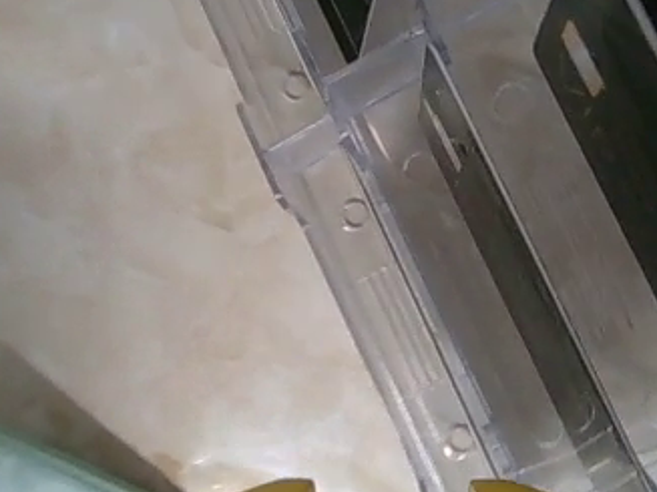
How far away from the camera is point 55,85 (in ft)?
0.756

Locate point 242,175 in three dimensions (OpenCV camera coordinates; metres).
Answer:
(-0.023, -0.019, 0.212)

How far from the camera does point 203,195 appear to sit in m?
0.216

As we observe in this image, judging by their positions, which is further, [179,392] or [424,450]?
[179,392]

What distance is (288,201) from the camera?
208mm

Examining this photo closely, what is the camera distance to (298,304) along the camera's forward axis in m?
0.208

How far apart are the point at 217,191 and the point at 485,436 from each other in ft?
0.309

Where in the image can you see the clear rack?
(348,131)

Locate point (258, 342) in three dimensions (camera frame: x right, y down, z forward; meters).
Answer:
(-0.018, 0.025, 0.212)

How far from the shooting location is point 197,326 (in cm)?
21.8

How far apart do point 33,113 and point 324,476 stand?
0.132 metres

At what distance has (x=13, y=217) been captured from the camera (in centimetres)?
23.7

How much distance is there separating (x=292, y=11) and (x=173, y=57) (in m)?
0.036

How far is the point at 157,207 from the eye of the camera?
0.725 feet

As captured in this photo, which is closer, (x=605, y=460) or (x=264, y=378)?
(x=605, y=460)

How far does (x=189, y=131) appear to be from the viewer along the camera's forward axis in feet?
0.712

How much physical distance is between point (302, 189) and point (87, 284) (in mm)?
70

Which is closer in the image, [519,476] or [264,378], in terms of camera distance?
[519,476]
